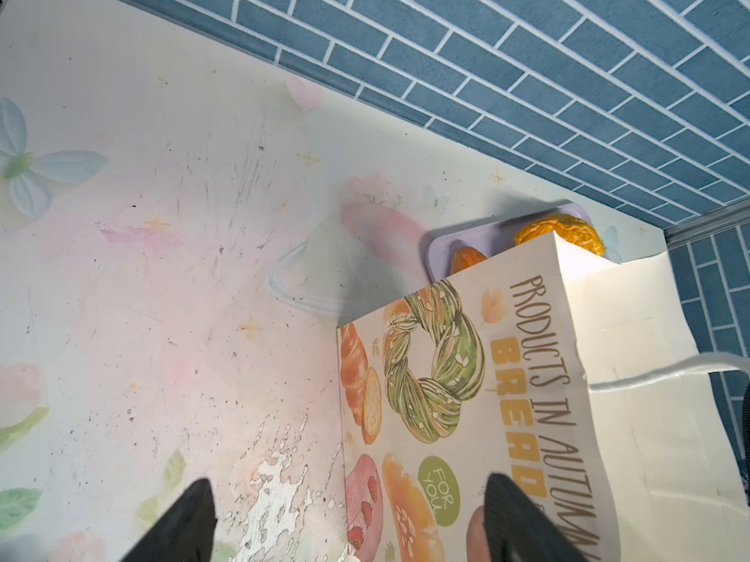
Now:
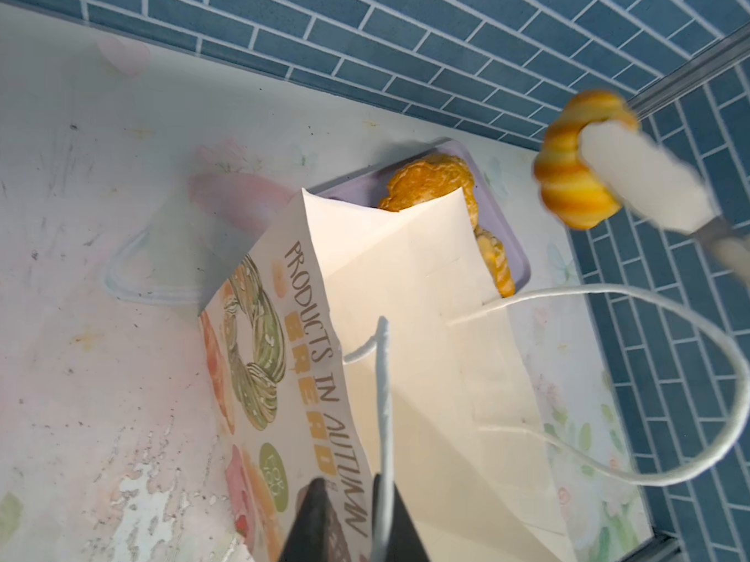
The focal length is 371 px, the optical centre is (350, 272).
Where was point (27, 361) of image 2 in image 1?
[205, 337]
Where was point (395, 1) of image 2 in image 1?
[549, 70]
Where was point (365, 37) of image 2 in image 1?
[510, 99]
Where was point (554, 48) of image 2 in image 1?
[700, 128]
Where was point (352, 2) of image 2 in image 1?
[509, 68]
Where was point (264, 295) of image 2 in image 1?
[462, 318]
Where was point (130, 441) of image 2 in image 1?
[272, 429]
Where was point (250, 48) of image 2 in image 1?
[402, 98]
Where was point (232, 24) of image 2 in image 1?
[394, 77]
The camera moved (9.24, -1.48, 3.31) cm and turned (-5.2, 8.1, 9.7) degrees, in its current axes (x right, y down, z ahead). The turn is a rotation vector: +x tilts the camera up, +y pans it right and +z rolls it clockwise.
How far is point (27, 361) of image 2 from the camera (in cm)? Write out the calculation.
Match in image 1: (205, 337)
Lens distortion: small, but non-square pixels can throw off triangulation
Depth ≈ 31.9 cm
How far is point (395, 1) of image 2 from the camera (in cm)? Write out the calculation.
Match in image 1: (549, 70)
Lens distortion: small, but non-square pixels can throw off triangulation
Depth ≈ 48.9 cm
